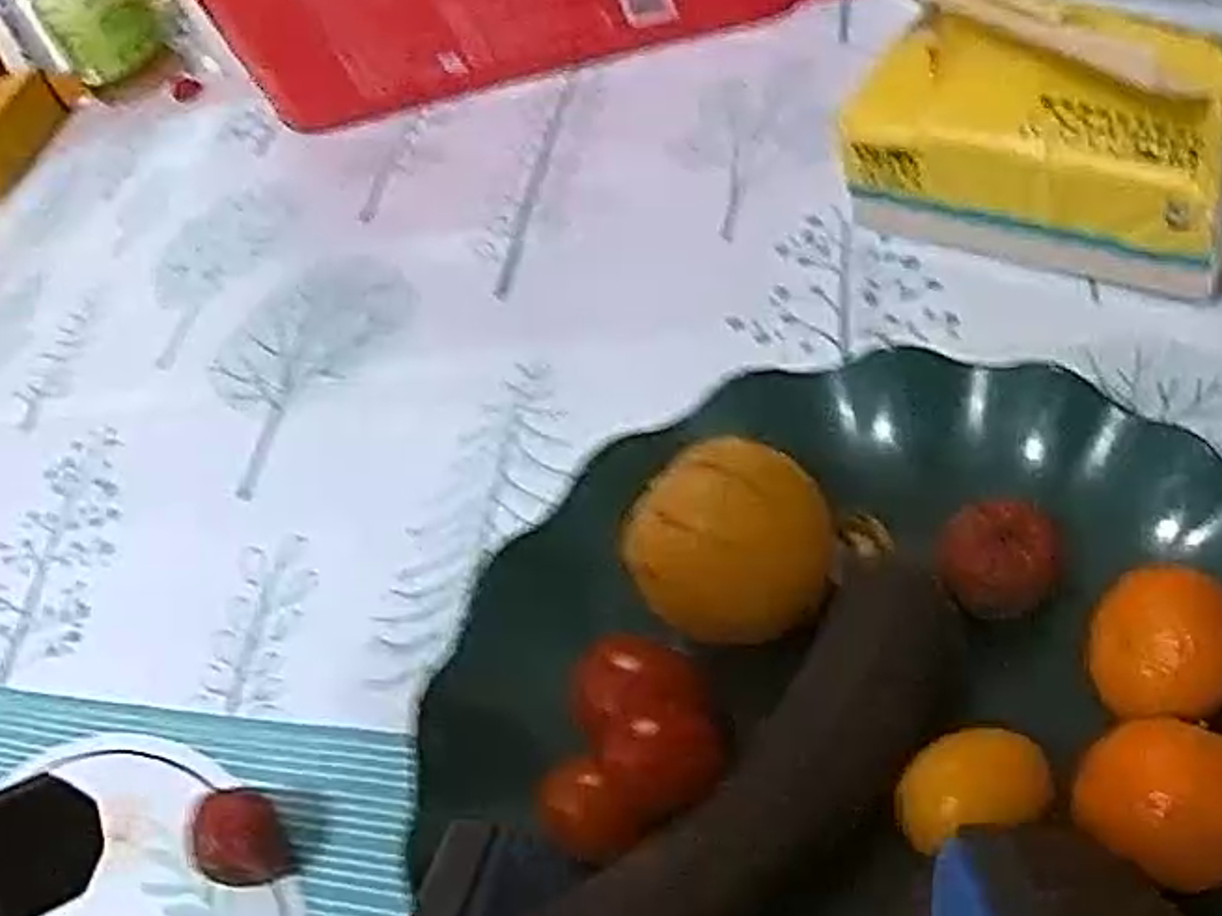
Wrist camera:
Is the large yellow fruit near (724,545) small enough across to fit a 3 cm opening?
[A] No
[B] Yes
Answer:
[A]
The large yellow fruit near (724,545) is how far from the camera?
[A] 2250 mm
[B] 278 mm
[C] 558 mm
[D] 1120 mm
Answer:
[B]
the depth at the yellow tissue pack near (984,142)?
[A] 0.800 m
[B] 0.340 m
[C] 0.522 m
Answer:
[B]
